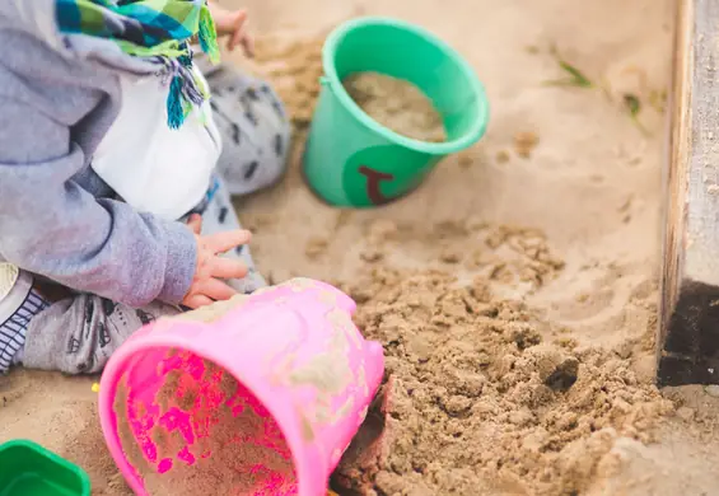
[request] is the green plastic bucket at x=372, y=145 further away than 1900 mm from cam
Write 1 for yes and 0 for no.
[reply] 0
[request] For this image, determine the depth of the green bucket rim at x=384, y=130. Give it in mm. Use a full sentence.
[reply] The distance from the camera to the green bucket rim at x=384, y=130 comes out to 1099 mm.
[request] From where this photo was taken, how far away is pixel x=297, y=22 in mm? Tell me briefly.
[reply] The image puts pixel x=297, y=22 at a depth of 1355 mm.
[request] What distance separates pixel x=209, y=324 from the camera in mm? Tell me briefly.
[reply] The camera is separated from pixel x=209, y=324 by 885 mm.
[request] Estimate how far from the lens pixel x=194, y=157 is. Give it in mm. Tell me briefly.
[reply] The depth of pixel x=194, y=157 is 1032 mm.
